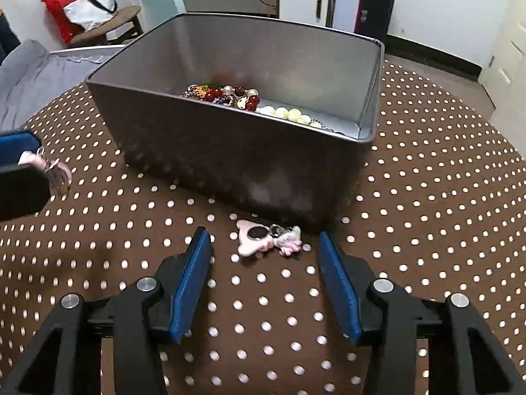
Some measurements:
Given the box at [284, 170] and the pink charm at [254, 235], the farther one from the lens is the pink charm.
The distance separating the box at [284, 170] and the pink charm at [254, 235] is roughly 4.0 centimeters.
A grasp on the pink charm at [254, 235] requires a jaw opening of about 1.6 centimeters.
